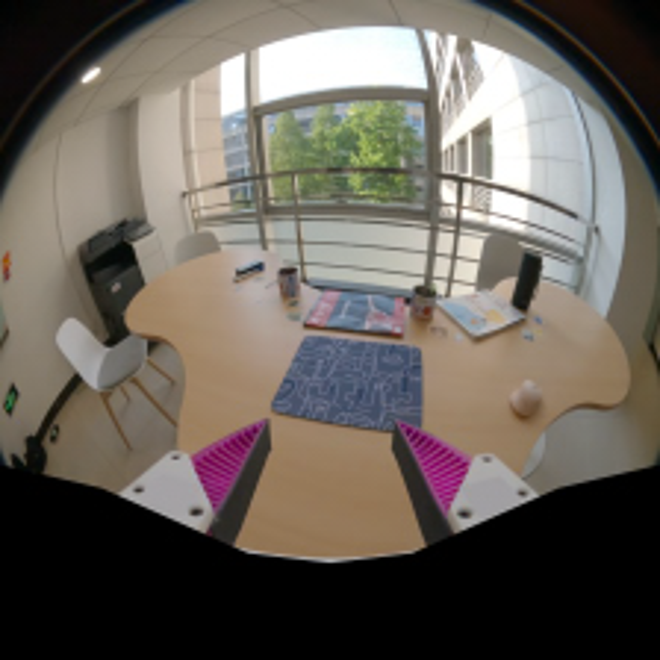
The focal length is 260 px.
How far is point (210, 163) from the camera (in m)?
2.299
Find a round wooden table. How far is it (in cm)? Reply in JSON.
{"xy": [207, 349], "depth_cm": 67.0}
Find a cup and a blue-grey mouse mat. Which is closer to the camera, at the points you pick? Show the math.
Cup: pixel (290, 287), depth ~ 85.0 cm
Blue-grey mouse mat: pixel (349, 381), depth ~ 55.0 cm
Comparison: 55.0 < 85.0
Closer to the camera: blue-grey mouse mat
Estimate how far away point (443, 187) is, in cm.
157.5
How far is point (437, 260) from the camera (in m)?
1.925
